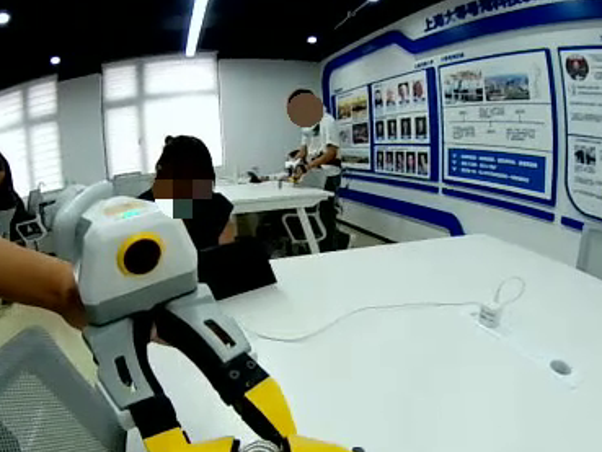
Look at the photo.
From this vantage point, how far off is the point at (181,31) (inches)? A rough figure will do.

148 in

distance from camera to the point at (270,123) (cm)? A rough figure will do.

465 cm

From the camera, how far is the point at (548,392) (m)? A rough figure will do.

0.34 m

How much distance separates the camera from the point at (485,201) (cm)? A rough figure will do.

246 cm

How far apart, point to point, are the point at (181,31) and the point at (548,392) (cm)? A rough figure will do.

476 cm

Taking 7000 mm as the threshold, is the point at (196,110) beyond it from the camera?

nope

